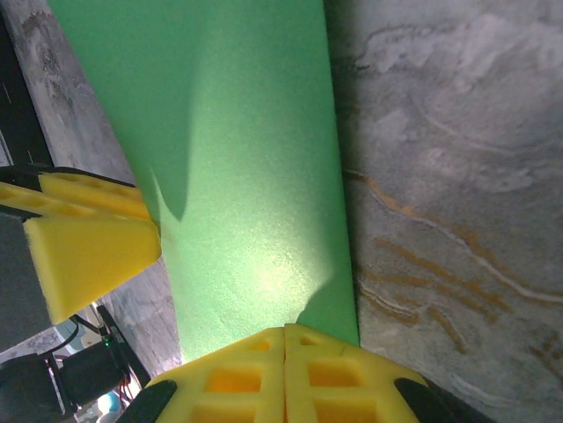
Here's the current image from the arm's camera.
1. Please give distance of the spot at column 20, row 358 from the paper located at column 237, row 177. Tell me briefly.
Around 449mm.
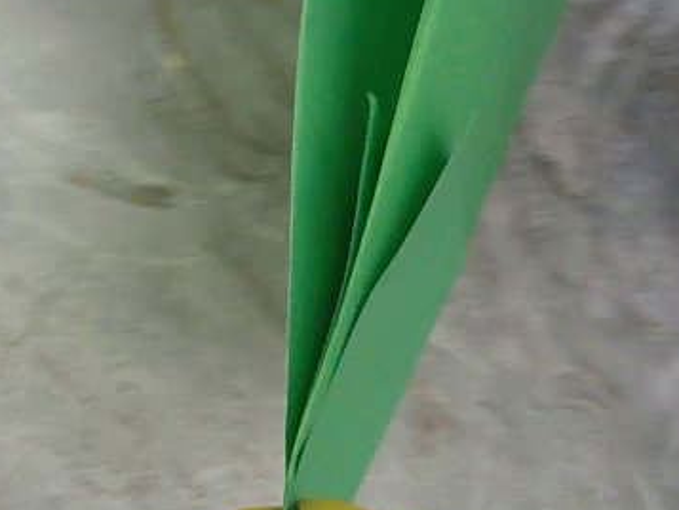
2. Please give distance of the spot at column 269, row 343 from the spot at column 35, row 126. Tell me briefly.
Around 73mm.
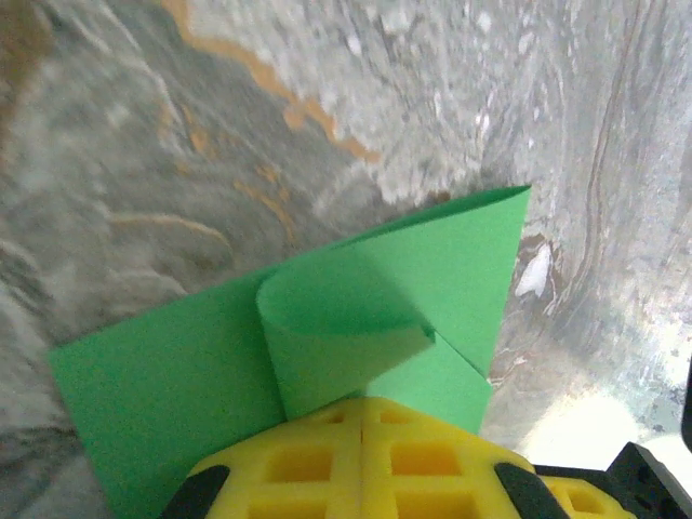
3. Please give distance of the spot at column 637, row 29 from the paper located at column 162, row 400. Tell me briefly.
Around 152mm.
